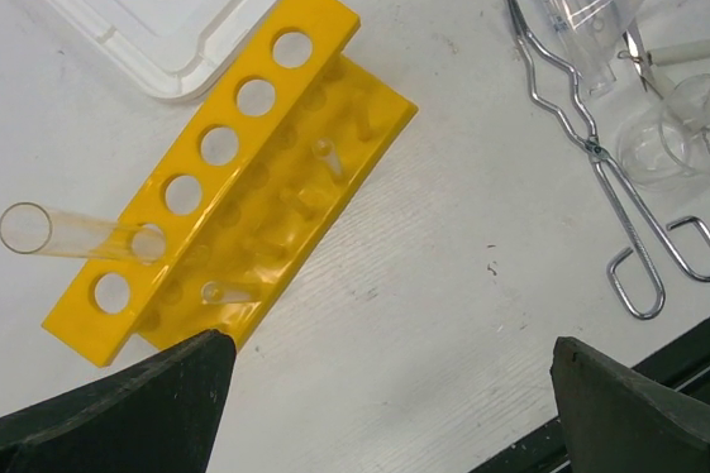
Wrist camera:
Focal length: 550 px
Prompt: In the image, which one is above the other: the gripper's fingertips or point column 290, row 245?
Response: Point column 290, row 245.

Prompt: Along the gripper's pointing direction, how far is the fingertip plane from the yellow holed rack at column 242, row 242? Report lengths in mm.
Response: ~165 mm.

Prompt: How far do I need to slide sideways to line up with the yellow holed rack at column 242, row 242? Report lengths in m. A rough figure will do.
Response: 0.11 m to the left.

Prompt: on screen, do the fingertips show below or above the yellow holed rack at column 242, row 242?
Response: Below.

